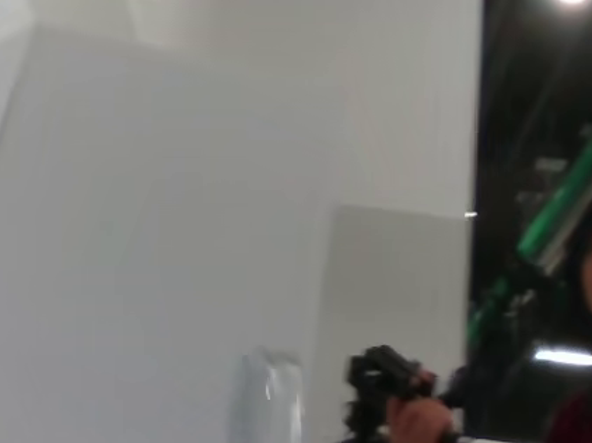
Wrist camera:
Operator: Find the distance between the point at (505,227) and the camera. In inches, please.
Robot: 298 inches
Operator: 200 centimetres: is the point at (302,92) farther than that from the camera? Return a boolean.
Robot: false
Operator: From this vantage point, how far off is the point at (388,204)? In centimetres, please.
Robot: 238 centimetres
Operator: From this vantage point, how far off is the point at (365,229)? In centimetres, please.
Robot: 233 centimetres
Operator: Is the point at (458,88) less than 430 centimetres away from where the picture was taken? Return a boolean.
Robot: true
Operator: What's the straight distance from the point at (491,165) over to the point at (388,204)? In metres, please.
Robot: 4.80 metres
